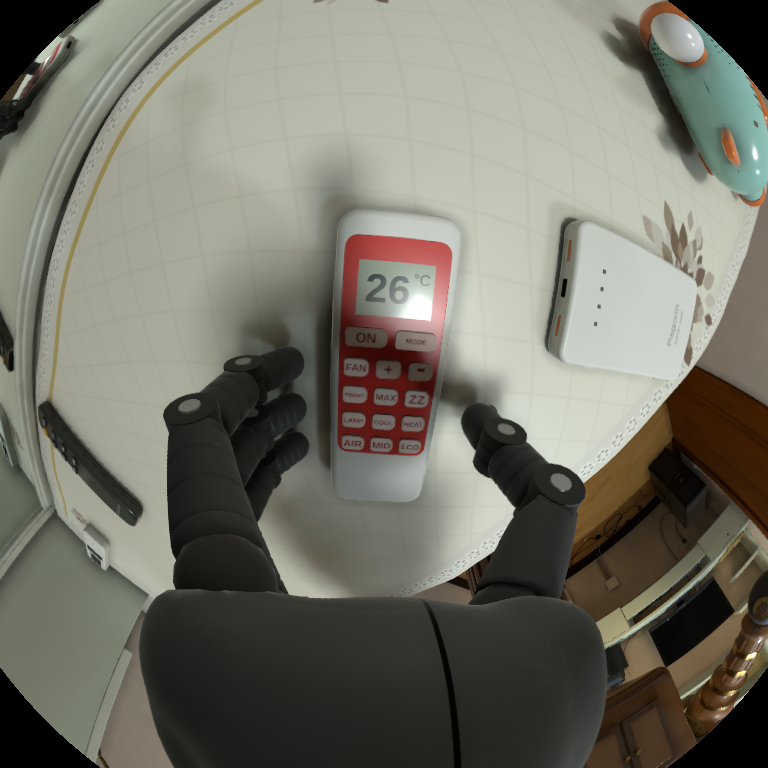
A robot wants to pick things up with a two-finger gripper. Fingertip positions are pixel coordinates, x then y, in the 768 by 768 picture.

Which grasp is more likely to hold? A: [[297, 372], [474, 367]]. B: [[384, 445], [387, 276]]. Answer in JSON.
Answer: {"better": "A", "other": "too_narrow"}

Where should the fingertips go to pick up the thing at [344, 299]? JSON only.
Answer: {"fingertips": [[310, 366], [459, 377]]}

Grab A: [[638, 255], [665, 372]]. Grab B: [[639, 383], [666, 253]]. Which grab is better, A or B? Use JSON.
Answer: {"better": "B", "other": "finger_hits_object"}

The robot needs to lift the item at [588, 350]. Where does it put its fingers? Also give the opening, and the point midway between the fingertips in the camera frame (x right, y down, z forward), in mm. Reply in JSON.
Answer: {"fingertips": [[615, 380], [641, 238]], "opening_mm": 90, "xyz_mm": [147, -44, 121]}

